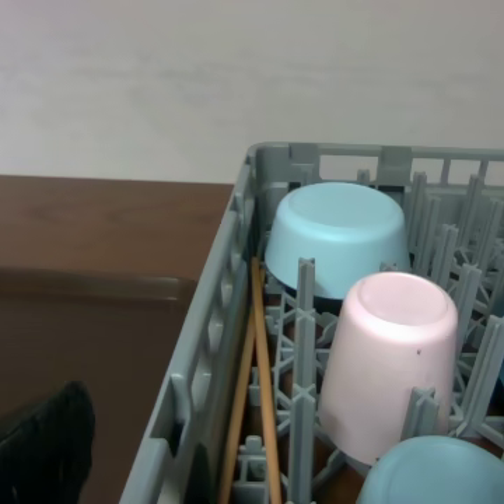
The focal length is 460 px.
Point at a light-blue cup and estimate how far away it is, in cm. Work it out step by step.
Location: (340, 219)
Opposite edges: (269, 240), (405, 240)
Size in the image = 405 − 269 = 136 px
Physical size ≈ 10.1 cm
Depth = focal length × physical size / size in the image = 460 × 10.1 / 136 = 34.2 cm
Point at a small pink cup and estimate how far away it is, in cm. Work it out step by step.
Location: (396, 331)
Opposite edges: (329, 359), (452, 379)
Size in the image = √((452 − 329)² + (379 − 359)²) = 125 px
Physical size ≈ 6.2 cm
Depth = focal length × physical size / size in the image = 460 × 6.2 / 125 = 22.8 cm
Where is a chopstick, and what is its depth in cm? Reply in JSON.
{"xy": [262, 357], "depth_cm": 30.5}
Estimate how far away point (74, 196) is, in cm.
57.2
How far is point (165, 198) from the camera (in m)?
0.578
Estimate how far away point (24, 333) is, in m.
0.351
